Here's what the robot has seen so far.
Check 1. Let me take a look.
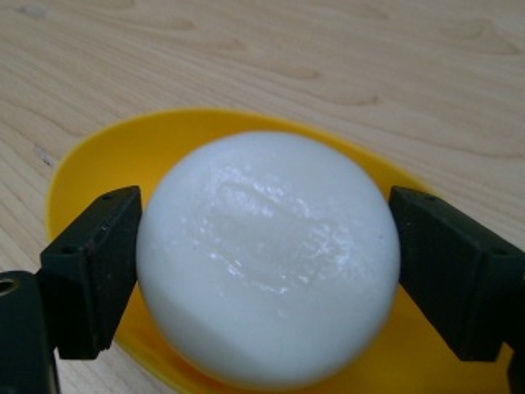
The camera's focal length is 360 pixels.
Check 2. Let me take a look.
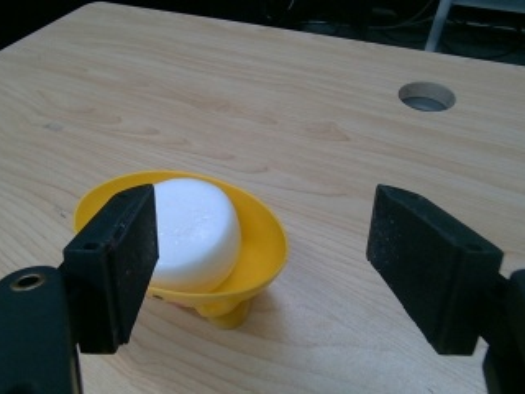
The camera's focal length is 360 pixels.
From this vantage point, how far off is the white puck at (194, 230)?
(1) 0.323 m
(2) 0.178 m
2
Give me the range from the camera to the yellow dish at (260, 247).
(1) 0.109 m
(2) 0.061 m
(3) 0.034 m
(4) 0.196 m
4
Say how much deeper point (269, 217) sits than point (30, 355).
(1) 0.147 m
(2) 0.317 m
1
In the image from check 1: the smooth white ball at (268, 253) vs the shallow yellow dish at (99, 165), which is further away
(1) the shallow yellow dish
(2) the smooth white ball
1
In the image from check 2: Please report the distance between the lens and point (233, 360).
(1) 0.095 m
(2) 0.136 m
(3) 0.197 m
3
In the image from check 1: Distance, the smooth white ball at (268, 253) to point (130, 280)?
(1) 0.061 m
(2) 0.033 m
2
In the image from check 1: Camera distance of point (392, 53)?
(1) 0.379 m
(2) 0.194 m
2
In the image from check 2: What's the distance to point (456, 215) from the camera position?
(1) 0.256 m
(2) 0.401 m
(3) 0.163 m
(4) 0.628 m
1
